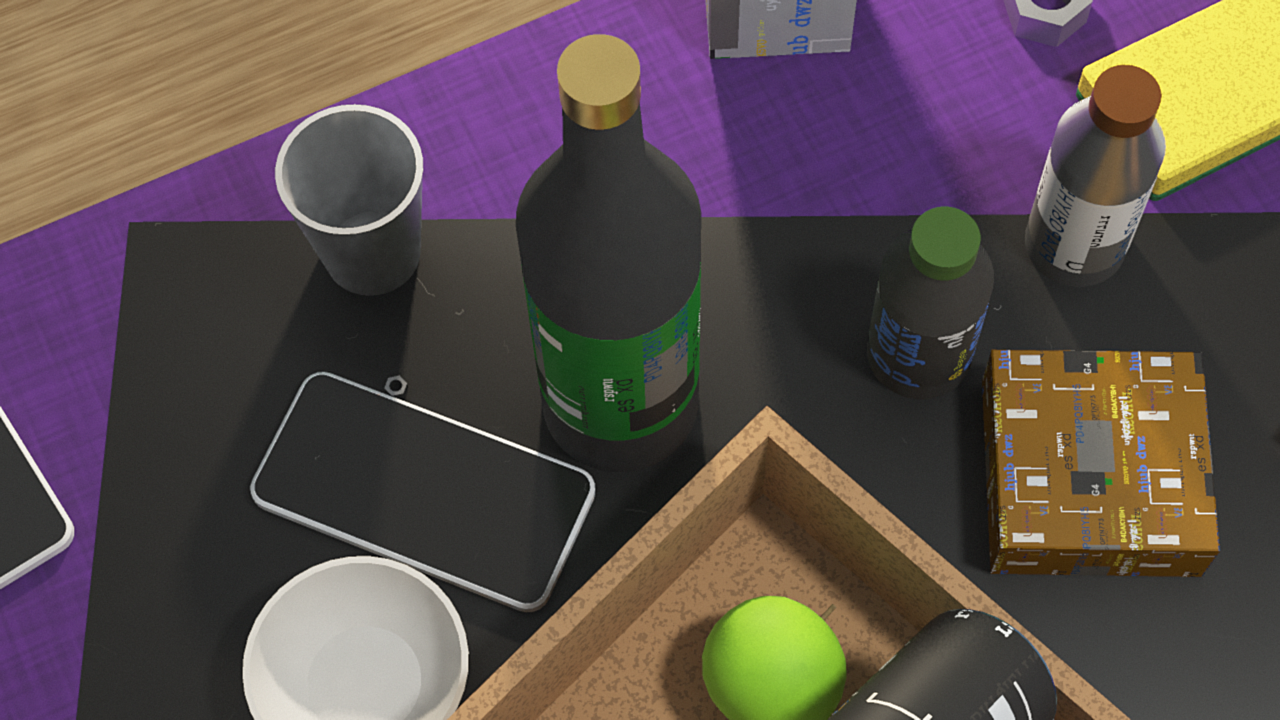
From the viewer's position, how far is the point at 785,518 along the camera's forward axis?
1045 millimetres

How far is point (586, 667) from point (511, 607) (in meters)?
0.05

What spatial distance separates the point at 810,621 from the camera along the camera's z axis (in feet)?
3.17

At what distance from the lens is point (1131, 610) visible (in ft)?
3.37

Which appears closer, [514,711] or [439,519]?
[514,711]

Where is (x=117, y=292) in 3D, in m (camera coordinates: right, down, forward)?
(-0.260, -0.034, 1.104)

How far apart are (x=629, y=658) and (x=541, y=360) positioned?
146mm

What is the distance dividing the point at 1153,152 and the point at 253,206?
444mm

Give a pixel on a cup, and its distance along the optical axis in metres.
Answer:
[353, 190], 1.098 metres

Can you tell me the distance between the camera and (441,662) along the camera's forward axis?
101.0 cm

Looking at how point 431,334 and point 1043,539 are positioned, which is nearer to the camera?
point 1043,539

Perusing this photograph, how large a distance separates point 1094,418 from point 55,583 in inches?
19.32

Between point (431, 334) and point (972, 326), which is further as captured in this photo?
point (431, 334)

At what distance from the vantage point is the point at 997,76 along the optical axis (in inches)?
45.13

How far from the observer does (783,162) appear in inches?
44.40

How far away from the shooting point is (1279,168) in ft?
3.68

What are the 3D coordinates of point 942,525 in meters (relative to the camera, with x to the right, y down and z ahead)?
(0.142, 0.078, 1.046)

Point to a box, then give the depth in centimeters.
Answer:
(1098,463), 101.7 centimeters

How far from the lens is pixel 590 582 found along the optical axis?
37.74 inches
